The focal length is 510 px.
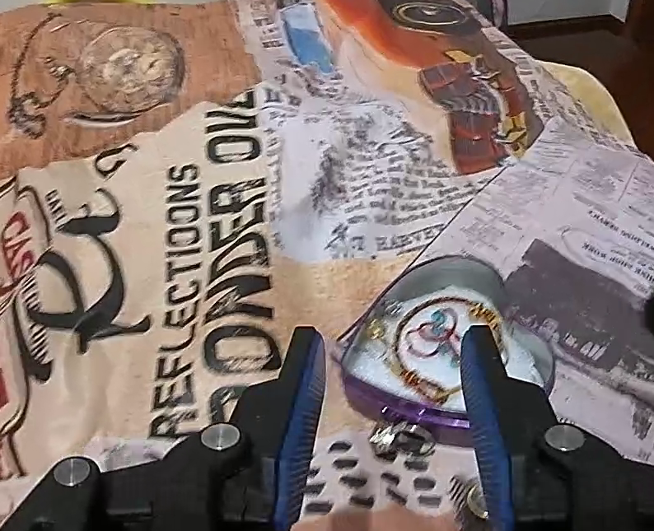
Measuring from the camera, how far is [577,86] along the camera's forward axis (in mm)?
525

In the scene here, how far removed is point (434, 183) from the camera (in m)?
0.364

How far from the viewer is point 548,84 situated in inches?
19.00

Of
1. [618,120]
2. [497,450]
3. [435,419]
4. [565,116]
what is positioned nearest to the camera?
[497,450]

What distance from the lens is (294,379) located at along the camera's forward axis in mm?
102

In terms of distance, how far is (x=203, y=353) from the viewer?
0.241 metres

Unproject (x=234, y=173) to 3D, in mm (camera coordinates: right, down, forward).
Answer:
(-66, -64, 350)

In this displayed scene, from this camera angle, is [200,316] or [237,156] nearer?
[200,316]

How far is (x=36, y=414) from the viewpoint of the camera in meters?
0.230

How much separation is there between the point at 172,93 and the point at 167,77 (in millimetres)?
25

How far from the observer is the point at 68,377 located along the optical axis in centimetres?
24.0

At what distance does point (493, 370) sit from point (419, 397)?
12.6 cm

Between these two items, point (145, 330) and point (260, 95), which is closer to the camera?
point (145, 330)

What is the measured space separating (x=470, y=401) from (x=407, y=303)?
175mm

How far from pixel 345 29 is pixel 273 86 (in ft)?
0.833

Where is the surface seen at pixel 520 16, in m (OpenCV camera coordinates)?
(0.738, -0.964, 1.692)

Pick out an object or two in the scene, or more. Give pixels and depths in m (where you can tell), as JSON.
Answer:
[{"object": "printed newspaper-pattern blanket", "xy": [195, 211], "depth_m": 0.330}, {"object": "small silver ring", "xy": [398, 437]}]

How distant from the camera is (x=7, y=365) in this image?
0.846ft
